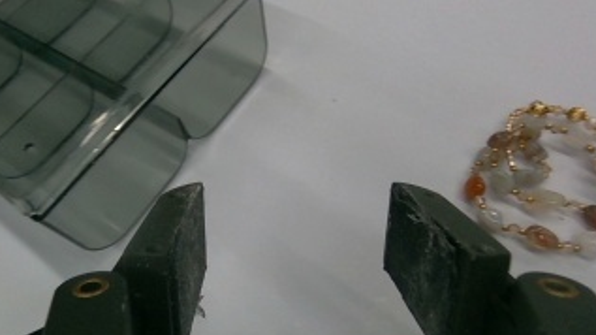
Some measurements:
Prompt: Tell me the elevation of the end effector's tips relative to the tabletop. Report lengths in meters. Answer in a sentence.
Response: I'd estimate 0.05m.

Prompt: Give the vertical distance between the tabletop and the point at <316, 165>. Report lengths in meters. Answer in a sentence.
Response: Its height is 0.00m.

